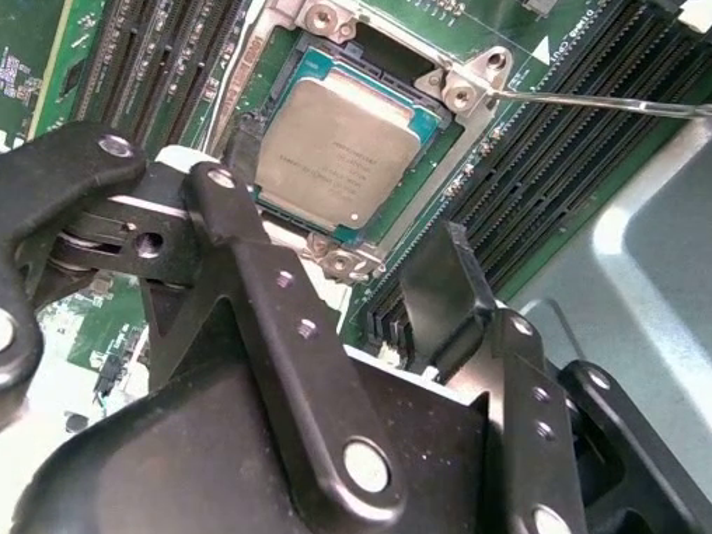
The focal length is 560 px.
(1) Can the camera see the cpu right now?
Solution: yep
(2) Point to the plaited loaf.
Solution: There isn't a plaited loaf in this view.
